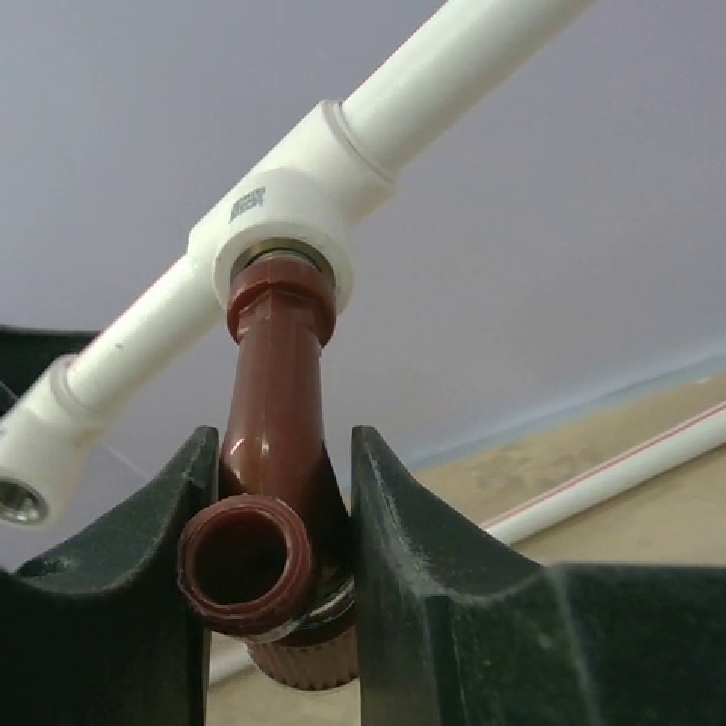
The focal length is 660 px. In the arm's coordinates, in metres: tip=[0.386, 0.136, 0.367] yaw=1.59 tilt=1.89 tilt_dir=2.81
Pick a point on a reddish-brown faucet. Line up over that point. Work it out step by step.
Reddish-brown faucet: at (274, 456)
Going straight down, the gripper lands: right of the picture
Error right in the picture: about 0.009 m, after correcting for the viewing angle (in raw pixels, the point is left of the landing spot)
Error up in the picture: about -0.031 m
Picture right, in the arm's axes = (cos(yaw), sin(yaw)) = (cos(1.59), sin(1.59)) = (-0.019, 1.000)
Picture up, in the arm's axes = (-sin(yaw), cos(yaw)) = (-1.000, -0.019)
Move = error right * picture right + error up * picture up = 0.009 * (-0.019, 1.000) + (-0.031) * (-1.000, -0.019) = (0.031, 0.010) m
Goal = tip + move = (0.386, 0.136) + (0.031, 0.010) = (0.417, 0.146) m
Length of the move = sqrt(0.031^2 + 0.010^2) = 0.033 m
Lined up already (within 0.02 m)? 0.033 >= 0.02, so no
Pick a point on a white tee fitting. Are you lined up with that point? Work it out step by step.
White tee fitting: at (280, 227)
Going straight down, the gripper lands: right of the picture
Error right in the picture: about 0.029 m, after correcting for the viewing angle (in raw pixels, the point is left of the landing spot)
Error up in the picture: about 0.035 m
Picture right, in the arm's axes = (cos(yaw), sin(yaw)) = (cos(1.59), sin(1.59)) = (-0.019, 1.000)
Picture up, in the arm's axes = (-sin(yaw), cos(yaw)) = (-1.000, -0.019)
Move = error right * picture right + error up * picture up = 0.029 * (-0.019, 1.000) + 0.035 * (-1.000, -0.019) = (-0.036, 0.028) m
Goal = tip + move = (0.386, 0.136) + (-0.036, 0.028) = (0.350, 0.164) m
Length of the move = sqrt((-0.036)^2 + 0.028^2) = 0.046 m
Lined up (within 0.02 m)? 0.046 >= 0.02, so no
